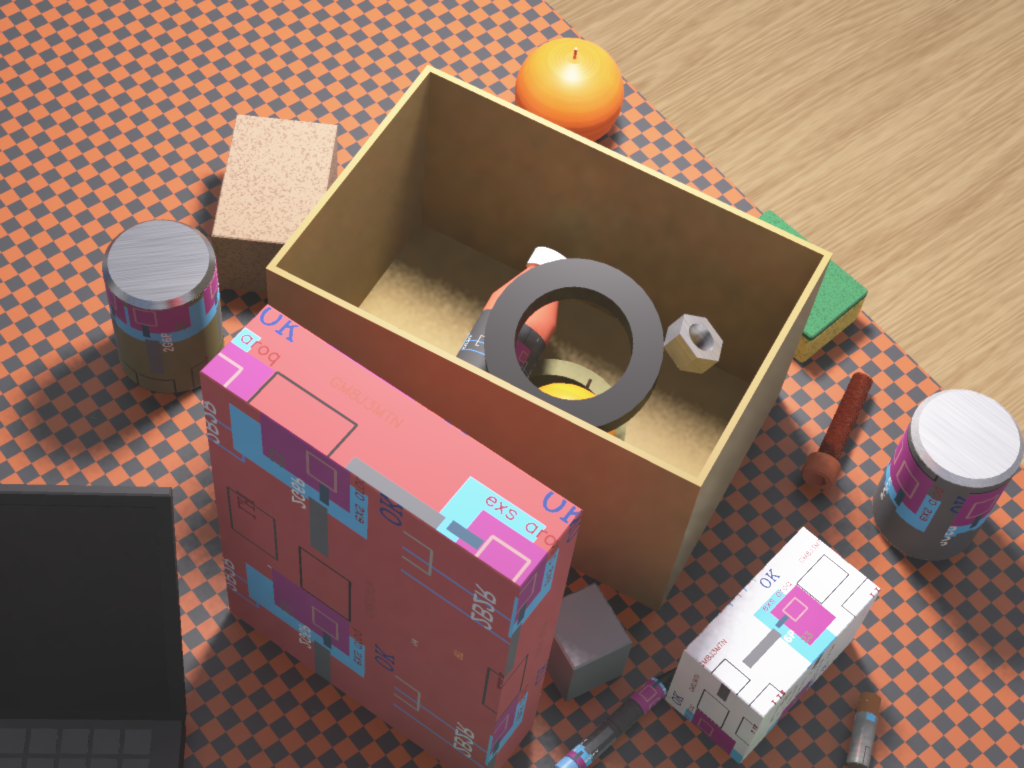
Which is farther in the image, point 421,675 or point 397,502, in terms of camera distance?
point 421,675

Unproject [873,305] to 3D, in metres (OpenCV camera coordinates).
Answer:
(0.464, -0.101, 2.293)

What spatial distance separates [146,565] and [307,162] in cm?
37.7

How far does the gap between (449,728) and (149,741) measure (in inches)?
7.43

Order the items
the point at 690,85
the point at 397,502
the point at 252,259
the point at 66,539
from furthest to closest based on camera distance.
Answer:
the point at 690,85
the point at 252,259
the point at 66,539
the point at 397,502

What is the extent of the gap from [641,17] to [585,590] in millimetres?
1553

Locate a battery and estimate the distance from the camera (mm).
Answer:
[863,730], 1138 mm

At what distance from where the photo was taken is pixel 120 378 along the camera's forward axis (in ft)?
4.112

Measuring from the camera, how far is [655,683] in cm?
114.5

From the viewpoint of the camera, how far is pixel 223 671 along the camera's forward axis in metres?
1.141

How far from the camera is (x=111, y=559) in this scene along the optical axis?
40.31 inches

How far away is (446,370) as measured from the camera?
109.0cm

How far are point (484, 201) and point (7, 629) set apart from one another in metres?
0.454

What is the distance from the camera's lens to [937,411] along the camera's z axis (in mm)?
1159

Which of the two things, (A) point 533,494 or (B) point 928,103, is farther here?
(B) point 928,103

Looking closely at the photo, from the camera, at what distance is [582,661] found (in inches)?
43.57

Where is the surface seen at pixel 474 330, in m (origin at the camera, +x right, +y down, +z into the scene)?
(-0.025, -0.036, 1.206)

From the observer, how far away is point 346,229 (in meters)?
1.196
